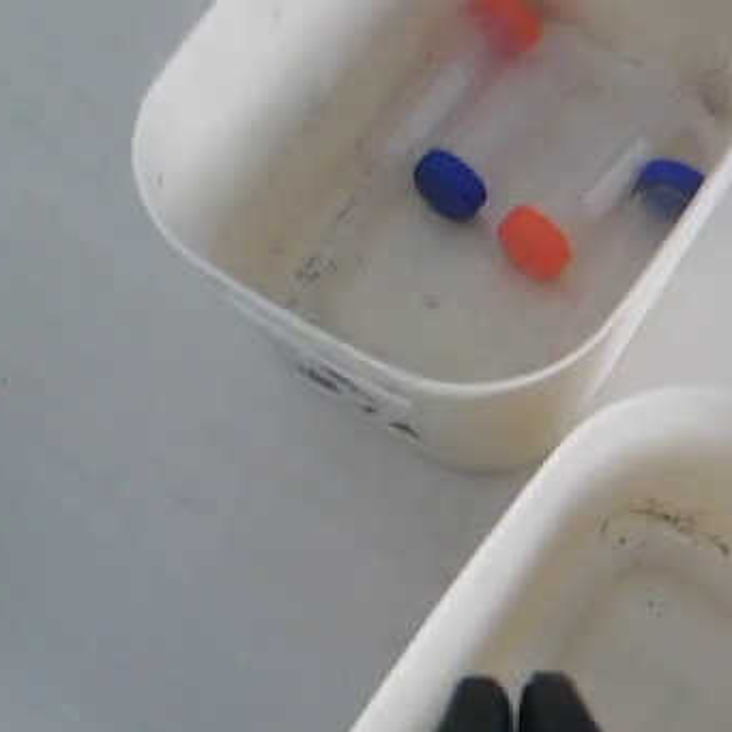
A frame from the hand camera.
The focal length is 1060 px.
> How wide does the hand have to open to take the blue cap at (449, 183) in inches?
~1.4 in
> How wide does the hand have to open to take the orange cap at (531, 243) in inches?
~1.4 in
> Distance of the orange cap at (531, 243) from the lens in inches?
~18.8 in
